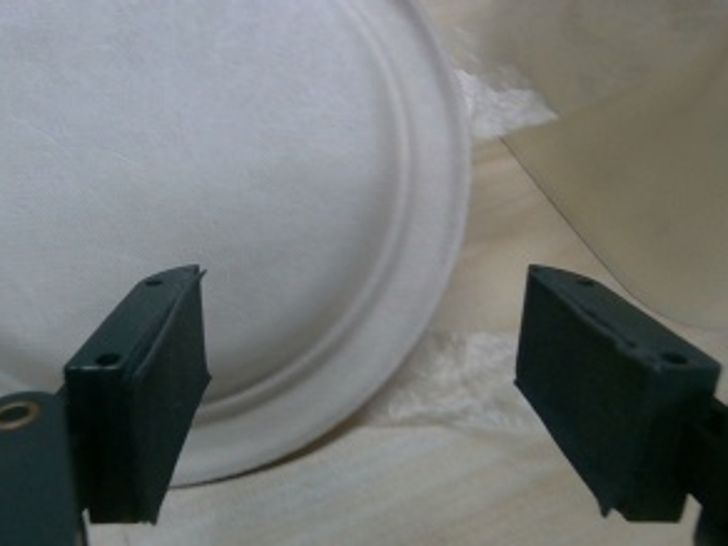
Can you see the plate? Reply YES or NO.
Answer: YES.
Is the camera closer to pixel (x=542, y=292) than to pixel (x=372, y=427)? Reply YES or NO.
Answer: YES.
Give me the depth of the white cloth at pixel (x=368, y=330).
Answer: I don't see any white cloth in this image.
